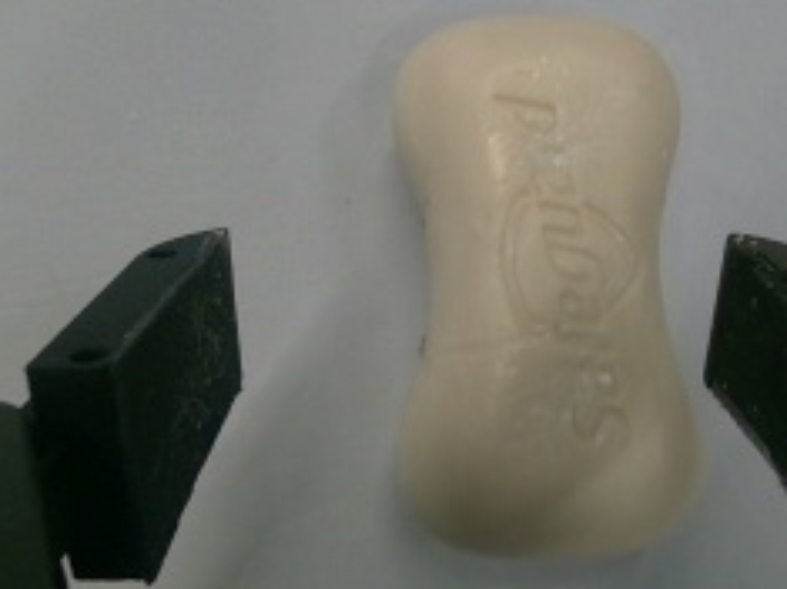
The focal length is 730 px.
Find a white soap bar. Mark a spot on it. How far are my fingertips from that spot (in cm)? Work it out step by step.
Where the fingertips would meet: pixel (461, 266), depth ≈ 10.8 cm
White soap bar: pixel (550, 450), depth ≈ 11.2 cm
Forward = object depth - fingertip depth = 11.2 - 10.8 = 0.4 cm
Right of the fingertips ≈ 1.4 cm
Down from the fingertips ≈ 2.8 cm
Distance = sqrt(forward^2 + right^2 + down^2) = sqrt(0.4^2 + 1.4^2 + 2.8^2) = 3.2 cm
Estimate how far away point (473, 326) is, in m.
0.116
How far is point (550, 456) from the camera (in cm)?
11.3
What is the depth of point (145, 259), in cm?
9.5
